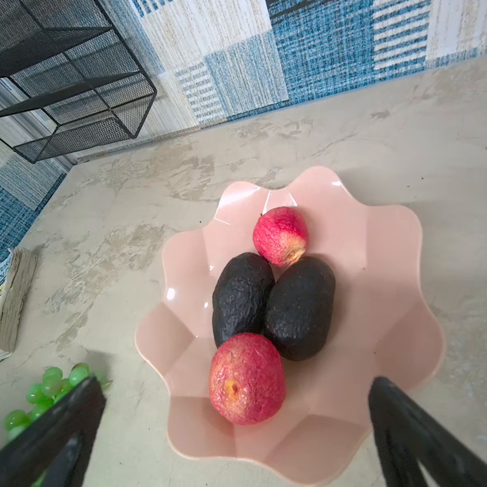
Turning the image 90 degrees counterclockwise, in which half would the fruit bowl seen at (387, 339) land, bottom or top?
top
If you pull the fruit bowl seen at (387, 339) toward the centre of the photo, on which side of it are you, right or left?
left
